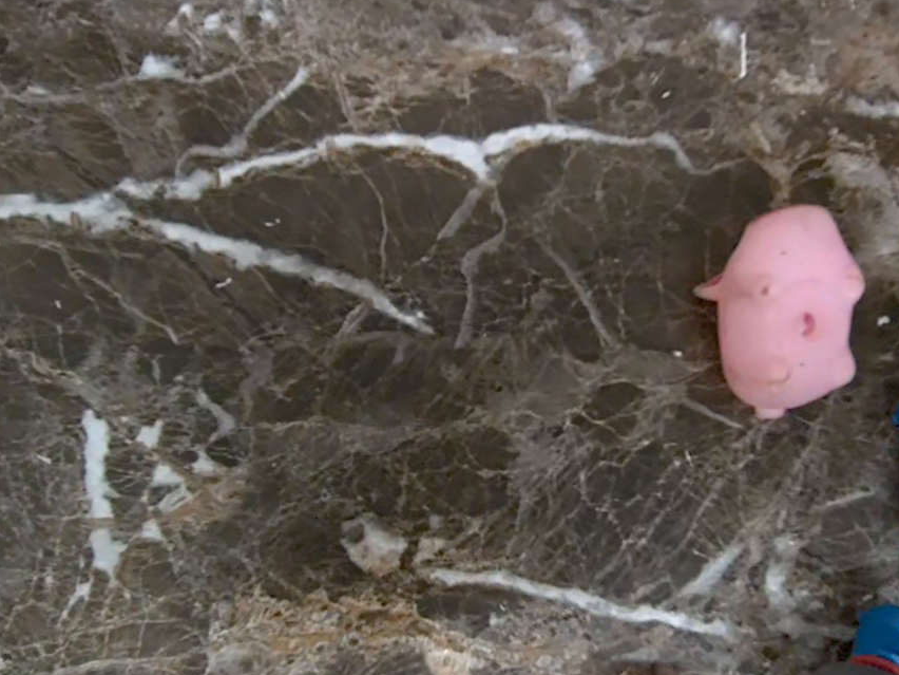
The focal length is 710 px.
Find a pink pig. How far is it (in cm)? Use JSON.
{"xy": [783, 292], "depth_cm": 16.7}
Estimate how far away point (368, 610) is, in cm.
18.2
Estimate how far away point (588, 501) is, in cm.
18.8
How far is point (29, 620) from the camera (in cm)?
17.8
